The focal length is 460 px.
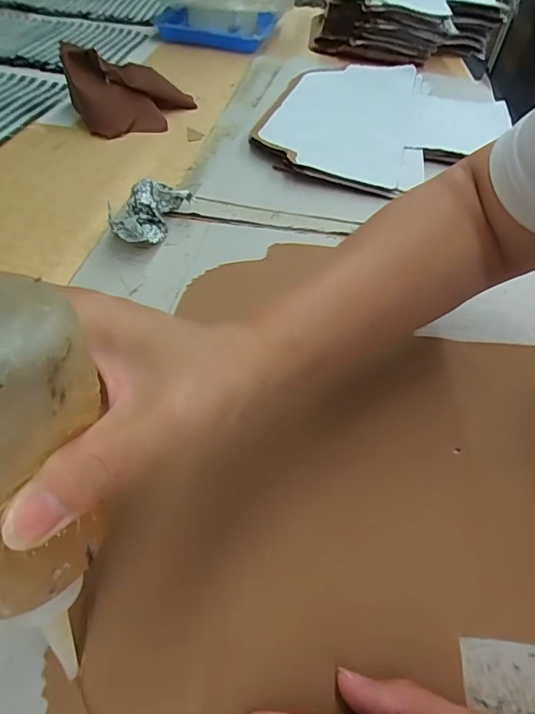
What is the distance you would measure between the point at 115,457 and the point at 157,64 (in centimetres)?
87.9

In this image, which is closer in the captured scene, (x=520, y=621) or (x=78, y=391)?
(x=78, y=391)

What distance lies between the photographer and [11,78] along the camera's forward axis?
0.671 meters

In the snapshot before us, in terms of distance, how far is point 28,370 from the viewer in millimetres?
111

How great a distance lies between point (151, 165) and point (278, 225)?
18.7 centimetres

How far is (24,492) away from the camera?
127 millimetres

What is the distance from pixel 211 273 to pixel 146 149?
0.255m

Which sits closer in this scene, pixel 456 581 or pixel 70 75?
pixel 456 581

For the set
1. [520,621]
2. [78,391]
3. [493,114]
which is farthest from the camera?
[493,114]

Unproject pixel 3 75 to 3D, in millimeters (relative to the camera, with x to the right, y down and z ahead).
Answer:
(-382, -408, 671)

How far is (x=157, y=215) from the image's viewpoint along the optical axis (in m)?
0.435

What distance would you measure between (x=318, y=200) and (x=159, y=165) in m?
0.189

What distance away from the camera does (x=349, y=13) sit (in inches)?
31.64

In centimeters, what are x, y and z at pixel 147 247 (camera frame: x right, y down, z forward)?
(-10.8, -9.8, 41.5)

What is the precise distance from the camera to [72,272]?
1.283ft

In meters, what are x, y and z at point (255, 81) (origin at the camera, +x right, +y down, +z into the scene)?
(-0.018, -0.424, 0.714)

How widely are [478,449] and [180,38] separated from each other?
87.2cm

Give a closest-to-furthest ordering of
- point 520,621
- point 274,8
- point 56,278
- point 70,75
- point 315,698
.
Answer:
point 315,698, point 520,621, point 56,278, point 70,75, point 274,8

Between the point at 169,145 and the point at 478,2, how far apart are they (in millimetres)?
675

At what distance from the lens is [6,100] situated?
1.999ft

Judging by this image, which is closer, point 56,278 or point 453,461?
point 453,461

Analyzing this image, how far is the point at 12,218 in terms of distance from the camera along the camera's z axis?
1.445ft

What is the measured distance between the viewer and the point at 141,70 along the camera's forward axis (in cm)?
59.2
